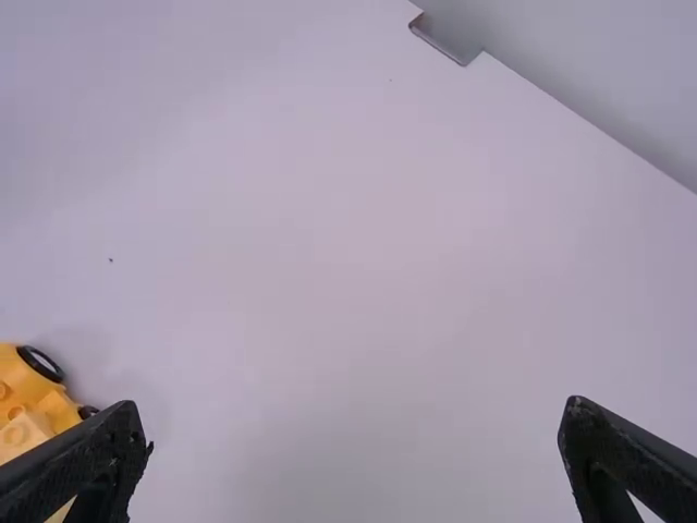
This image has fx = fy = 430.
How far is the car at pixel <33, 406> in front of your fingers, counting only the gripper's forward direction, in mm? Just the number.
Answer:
91
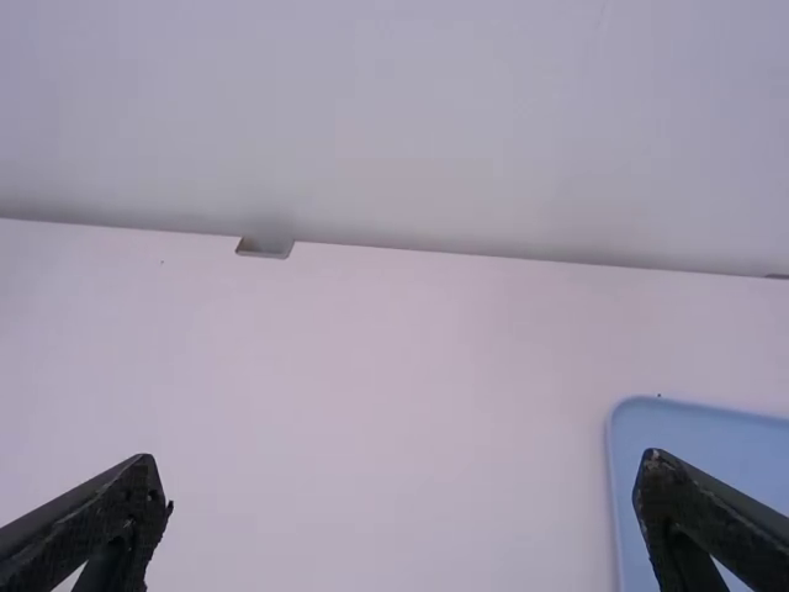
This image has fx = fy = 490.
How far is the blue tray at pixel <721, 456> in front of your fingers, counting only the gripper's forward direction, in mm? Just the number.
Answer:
218
